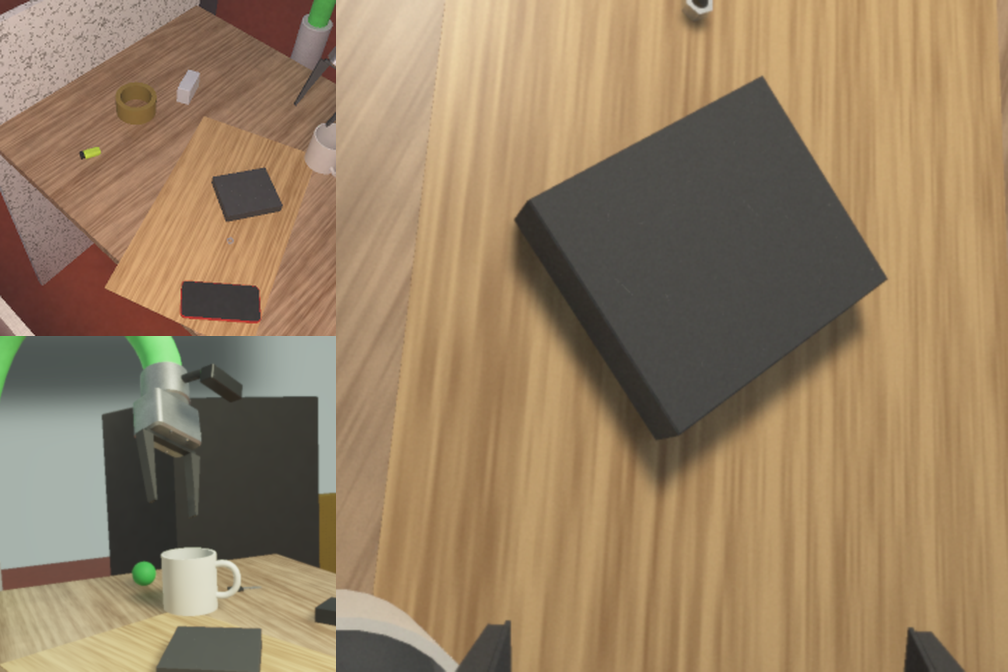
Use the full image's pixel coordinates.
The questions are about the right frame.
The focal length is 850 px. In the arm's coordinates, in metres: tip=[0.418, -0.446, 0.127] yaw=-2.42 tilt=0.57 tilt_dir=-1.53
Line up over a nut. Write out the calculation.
Nut: at (695, 10)
Where the gripper would land: (518, 587)
Error right in the picture ≈ 0.066 m
Error up in the picture ≈ 0.247 m
Picture right, in the arm's axes = (cos(yaw), sin(yaw)) = (cos(-2.42), sin(-2.42)) = (-0.751, -0.661)
Picture up, in the arm's axes = (-sin(yaw), cos(yaw)) = (0.661, -0.751)
Move = error right * picture right + error up * picture up = 0.066 * (-0.751, -0.661) + 0.247 * (0.661, -0.751) = (0.114, -0.229) m
Target = tip + move = (0.418, -0.446) + (0.114, -0.229) = (0.532, -0.675) m
Distance to move = sqrt(0.114^2 + (-0.229)^2) = 0.256 m
Lined up before moving (within 0.02 m)? 0.256 >= 0.02, so no
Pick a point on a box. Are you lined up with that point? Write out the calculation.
Box: at (701, 255)
Where the gripper would land: (518, 587)
Error right in the picture ≈ 0.061 m
Error up in the picture ≈ 0.127 m
Picture right, in the arm's axes = (cos(yaw), sin(yaw)) = (cos(-2.42), sin(-2.42)) = (-0.751, -0.661)
Picture up, in the arm's axes = (-sin(yaw), cos(yaw)) = (0.661, -0.751)
Move = error right * picture right + error up * picture up = 0.061 * (-0.751, -0.661) + 0.127 * (0.661, -0.751) = (0.038, -0.136) m
Target = tip + move = (0.418, -0.446) + (0.038, -0.136) = (0.456, -0.582) m
Distance to move = sqrt(0.038^2 + (-0.136)^2) = 0.141 m
Lined up (within 0.02 m)? 0.141 >= 0.02, so no
